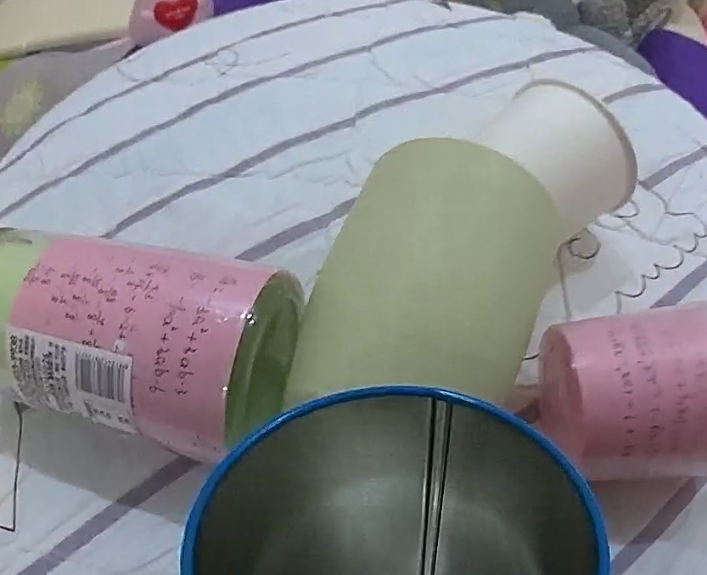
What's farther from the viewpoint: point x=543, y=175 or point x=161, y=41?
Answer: point x=161, y=41
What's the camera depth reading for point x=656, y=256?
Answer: 23.1 cm
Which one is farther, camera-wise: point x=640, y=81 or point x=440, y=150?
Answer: point x=640, y=81
